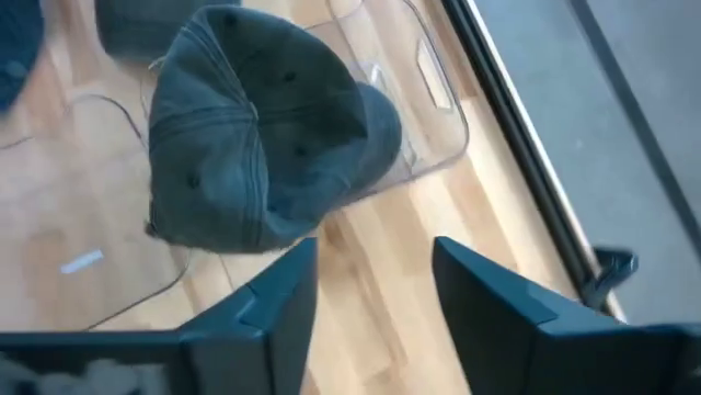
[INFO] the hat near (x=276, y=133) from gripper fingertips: 16.9 cm.
